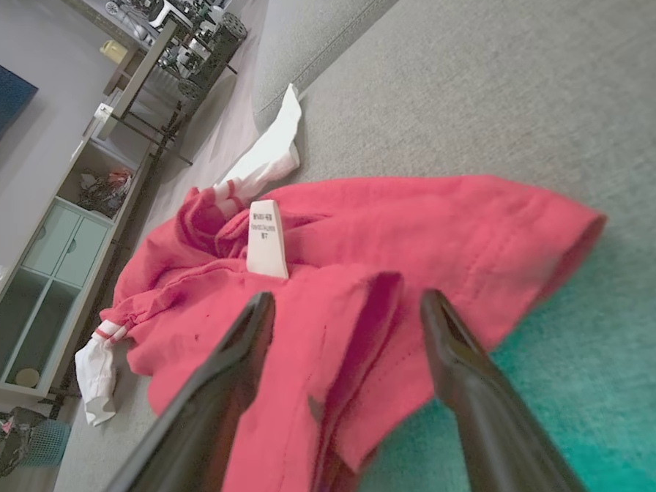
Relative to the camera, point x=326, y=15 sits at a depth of 45.4 centimetres.
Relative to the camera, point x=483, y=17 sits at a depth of 16.4 centimetres.
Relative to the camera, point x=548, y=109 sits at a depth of 11.9 centimetres.
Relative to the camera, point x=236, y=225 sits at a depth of 20.0 centimetres.
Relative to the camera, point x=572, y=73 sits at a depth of 11.8 centimetres.
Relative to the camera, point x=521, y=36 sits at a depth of 14.0 centimetres.
